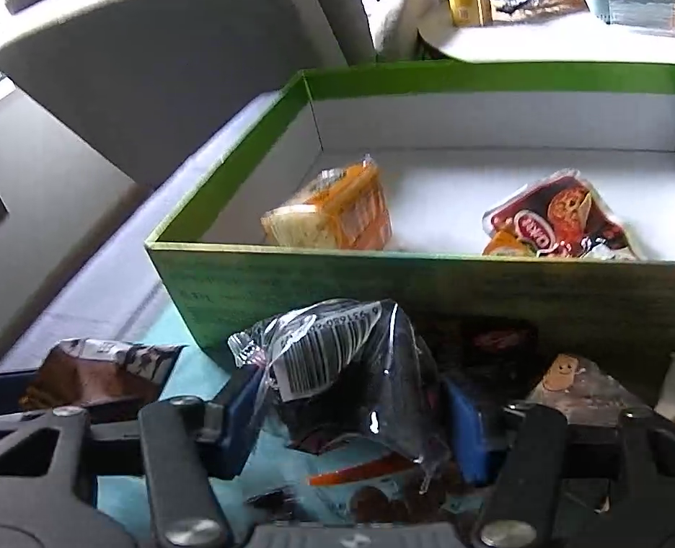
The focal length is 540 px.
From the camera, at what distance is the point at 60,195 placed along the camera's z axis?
1215 mm

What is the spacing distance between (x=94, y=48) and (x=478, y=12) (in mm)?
673

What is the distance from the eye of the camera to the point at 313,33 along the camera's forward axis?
626mm

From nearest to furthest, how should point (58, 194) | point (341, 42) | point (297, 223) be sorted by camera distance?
point (297, 223) → point (341, 42) → point (58, 194)

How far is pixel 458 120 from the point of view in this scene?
13.77 inches

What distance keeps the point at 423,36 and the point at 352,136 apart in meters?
0.65

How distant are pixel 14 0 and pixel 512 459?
0.94 metres

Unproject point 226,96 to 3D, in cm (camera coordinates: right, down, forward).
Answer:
(-16.3, -25.6, 73.9)

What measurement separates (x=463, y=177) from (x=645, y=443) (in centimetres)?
28.3

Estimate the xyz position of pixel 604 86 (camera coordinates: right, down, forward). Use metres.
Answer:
(0.171, -0.119, 0.299)

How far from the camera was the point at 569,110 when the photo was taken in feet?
1.04

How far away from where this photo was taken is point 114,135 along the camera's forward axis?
0.89m

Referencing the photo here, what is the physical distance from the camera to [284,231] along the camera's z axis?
238 mm

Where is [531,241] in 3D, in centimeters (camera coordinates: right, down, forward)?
(9.9, -1.6, 26.2)

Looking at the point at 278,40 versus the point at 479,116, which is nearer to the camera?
the point at 479,116

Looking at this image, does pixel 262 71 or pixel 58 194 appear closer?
pixel 262 71

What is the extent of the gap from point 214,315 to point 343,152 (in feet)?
0.64

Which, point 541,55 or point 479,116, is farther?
point 541,55

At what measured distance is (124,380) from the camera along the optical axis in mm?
182

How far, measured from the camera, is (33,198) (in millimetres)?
1131

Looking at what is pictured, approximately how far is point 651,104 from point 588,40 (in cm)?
58.0

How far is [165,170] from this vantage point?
985mm

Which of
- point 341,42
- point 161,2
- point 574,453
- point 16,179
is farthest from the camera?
point 16,179
